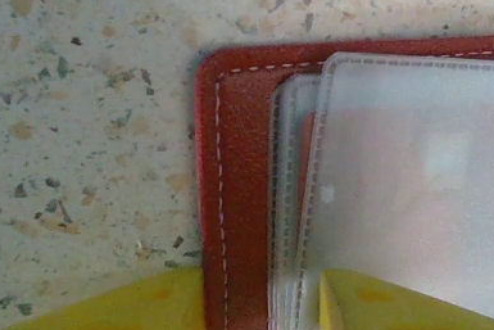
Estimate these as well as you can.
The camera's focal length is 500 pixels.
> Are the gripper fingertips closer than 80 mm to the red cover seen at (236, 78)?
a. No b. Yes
b
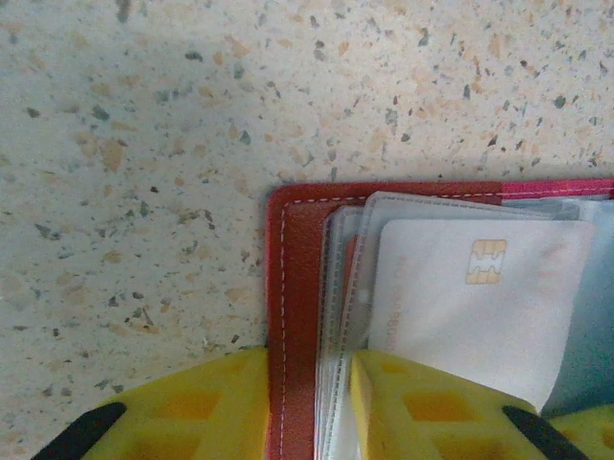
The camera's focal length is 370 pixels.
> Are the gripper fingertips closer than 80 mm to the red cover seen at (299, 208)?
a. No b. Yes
b
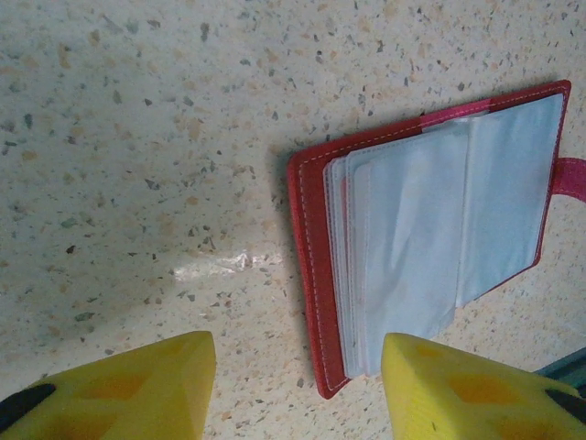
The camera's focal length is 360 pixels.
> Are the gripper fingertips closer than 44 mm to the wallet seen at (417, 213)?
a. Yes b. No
b
